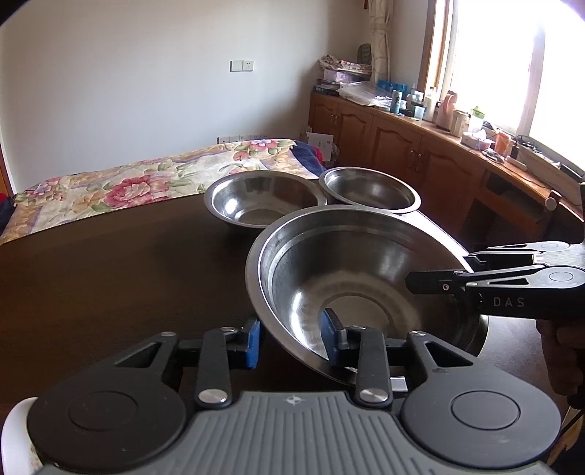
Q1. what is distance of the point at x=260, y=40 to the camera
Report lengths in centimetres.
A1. About 156.5 centimetres

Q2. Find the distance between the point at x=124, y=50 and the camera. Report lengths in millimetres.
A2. About 1179 millimetres

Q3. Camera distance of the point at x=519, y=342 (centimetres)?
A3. About 20.4 centimetres

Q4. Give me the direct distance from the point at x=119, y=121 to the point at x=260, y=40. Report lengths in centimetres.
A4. About 120.4 centimetres

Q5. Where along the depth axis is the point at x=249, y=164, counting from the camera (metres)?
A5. About 1.147 metres

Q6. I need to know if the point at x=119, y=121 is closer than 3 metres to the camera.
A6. Yes

